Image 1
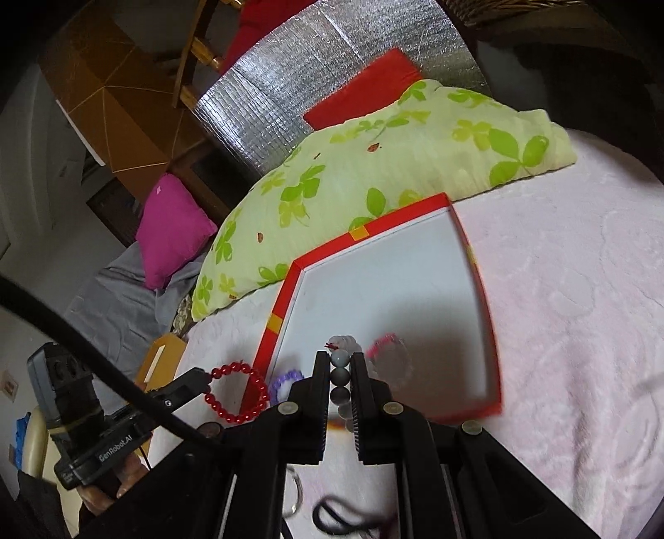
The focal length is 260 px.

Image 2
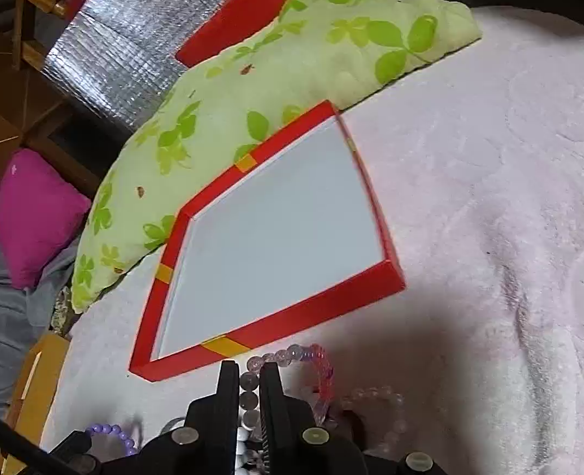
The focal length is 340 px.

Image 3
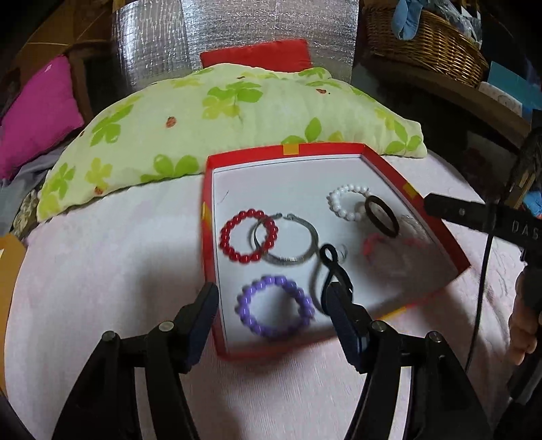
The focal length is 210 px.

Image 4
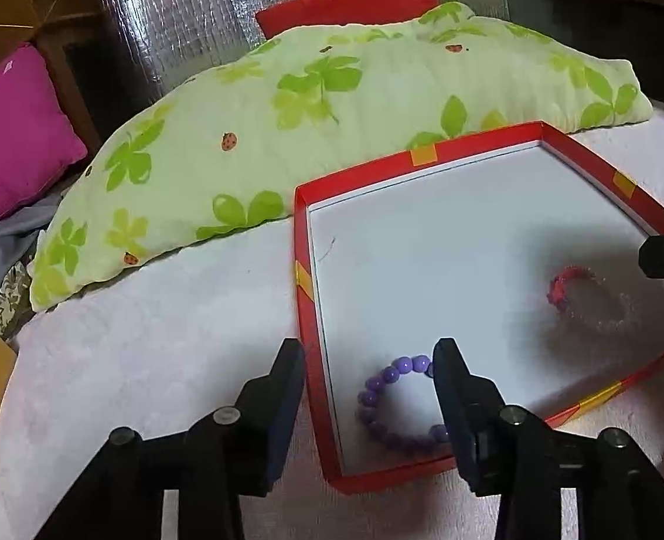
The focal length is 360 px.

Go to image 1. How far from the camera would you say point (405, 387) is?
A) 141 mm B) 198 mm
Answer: B
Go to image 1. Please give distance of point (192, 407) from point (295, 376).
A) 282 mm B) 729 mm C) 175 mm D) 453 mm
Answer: A
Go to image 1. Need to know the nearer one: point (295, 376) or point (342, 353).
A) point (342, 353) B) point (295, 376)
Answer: A
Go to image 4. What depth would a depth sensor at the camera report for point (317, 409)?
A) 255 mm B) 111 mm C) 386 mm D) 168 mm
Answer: D
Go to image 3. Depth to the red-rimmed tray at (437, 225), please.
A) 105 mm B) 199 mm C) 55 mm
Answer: B
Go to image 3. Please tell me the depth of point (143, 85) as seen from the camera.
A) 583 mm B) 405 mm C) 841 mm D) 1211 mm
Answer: A
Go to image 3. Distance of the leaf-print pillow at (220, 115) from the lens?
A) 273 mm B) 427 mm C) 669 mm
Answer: A
